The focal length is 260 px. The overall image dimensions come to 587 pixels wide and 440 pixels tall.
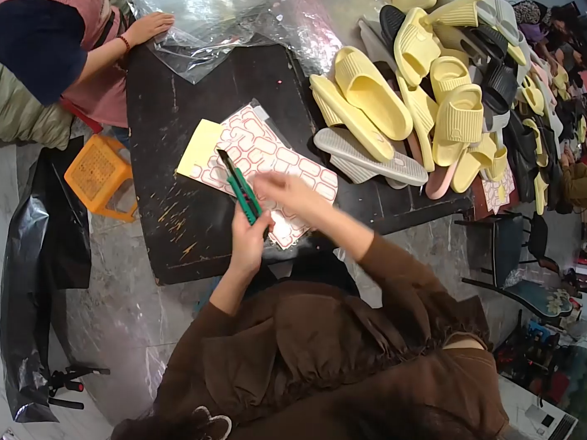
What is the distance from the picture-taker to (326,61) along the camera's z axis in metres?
0.564

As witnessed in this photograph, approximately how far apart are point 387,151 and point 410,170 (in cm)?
8.3

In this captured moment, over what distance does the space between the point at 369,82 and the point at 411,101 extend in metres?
0.106

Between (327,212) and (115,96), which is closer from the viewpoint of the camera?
(327,212)

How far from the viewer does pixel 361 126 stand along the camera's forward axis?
49.4cm

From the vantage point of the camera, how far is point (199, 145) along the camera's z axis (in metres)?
0.509

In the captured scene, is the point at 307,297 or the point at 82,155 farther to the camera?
the point at 82,155

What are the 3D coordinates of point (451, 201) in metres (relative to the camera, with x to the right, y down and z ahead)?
(0.494, -0.055, 0.679)

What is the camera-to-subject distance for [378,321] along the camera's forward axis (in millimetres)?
232

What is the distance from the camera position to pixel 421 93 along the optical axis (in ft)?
1.513

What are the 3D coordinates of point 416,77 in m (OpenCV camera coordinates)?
(0.283, -0.313, 0.453)

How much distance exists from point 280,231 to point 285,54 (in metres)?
0.456

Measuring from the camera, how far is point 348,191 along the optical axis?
608 mm

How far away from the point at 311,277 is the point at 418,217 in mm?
364

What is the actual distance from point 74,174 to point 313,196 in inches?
42.84

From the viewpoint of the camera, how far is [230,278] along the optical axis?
1.278ft

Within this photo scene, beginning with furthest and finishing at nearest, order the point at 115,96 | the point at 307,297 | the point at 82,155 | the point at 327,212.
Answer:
1. the point at 82,155
2. the point at 115,96
3. the point at 327,212
4. the point at 307,297

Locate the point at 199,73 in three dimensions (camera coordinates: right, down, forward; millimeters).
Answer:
(-216, -356, 509)

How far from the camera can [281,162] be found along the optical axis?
21.64 inches

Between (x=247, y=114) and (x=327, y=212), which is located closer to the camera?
(x=327, y=212)

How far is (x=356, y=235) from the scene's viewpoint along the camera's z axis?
1.287 feet

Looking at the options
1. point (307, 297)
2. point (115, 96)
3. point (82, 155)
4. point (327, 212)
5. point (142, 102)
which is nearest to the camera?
point (307, 297)

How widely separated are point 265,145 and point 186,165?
7.07 inches
